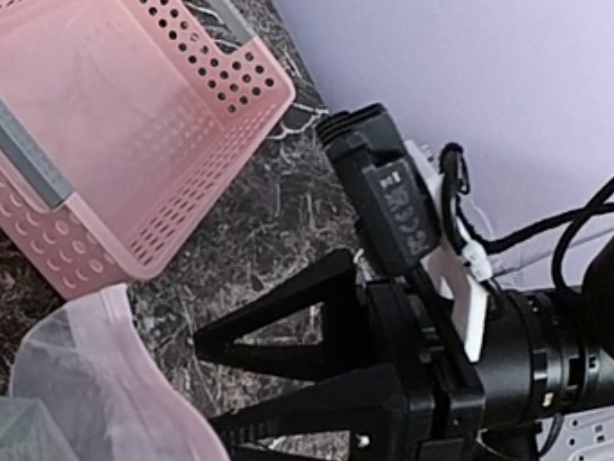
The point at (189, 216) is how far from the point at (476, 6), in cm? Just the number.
55.0
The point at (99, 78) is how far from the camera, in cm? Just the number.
47.0
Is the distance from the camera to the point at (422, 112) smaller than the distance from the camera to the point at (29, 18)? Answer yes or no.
no
